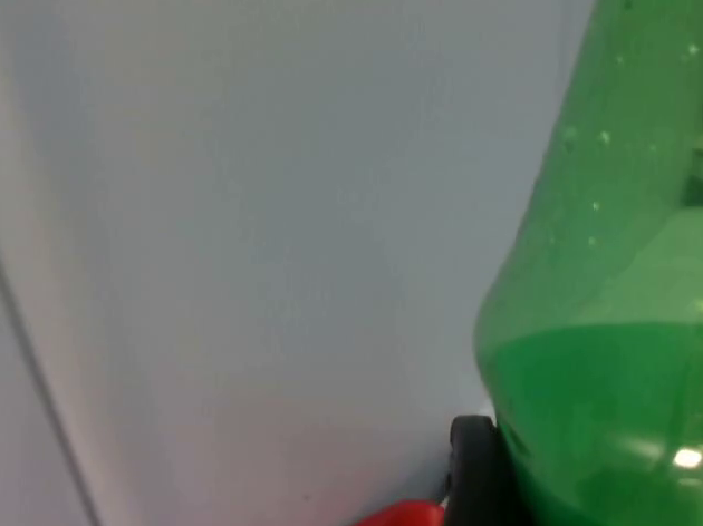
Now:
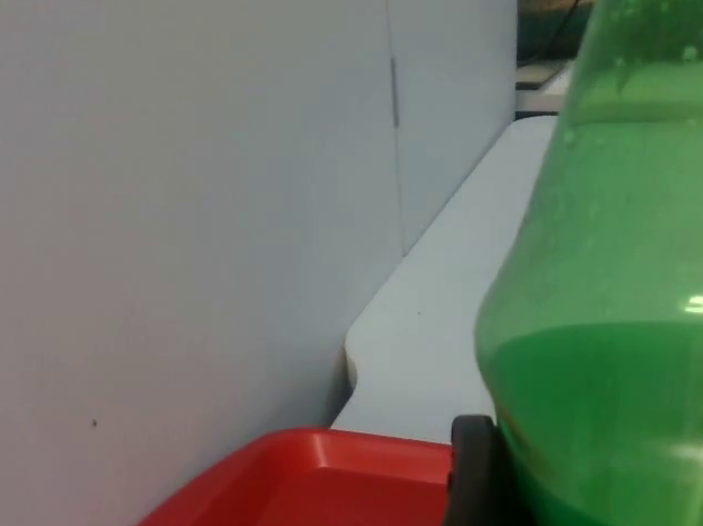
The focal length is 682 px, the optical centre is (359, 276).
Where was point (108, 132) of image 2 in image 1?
[343, 344]
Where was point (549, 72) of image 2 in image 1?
out of view
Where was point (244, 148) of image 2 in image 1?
[421, 322]
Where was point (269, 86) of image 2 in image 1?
[445, 277]
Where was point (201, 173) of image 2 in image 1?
[391, 347]
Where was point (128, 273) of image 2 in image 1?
[341, 415]
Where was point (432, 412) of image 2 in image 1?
hidden
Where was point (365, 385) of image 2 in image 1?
hidden
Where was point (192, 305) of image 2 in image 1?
[373, 424]
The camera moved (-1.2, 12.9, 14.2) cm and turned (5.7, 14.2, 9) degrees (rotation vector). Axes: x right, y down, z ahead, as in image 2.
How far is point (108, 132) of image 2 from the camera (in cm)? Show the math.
Same point in image 1: (343, 344)
Lens distortion: small
Corrected for the turn = (343, 344) rotated by (-5.7, -14.2, -9) degrees = (185, 433)
Parallax in y = 433 − 132 = 301 px
Pixels from centre = 433 − 276 = 157 px
Depth = (focal length × move down − pixels from centre × move ahead) ÷ parallax = (682 × 12.9 − 157 × 14.2) ÷ 301 = (8797.8 − 2229.4) ÷ 301 = 6568.4 ÷ 301 = 21.8 cm
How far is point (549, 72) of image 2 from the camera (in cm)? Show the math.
Same point in image 1: out of view, so can't triangulate
Estimated depth ≈ 102.8 cm
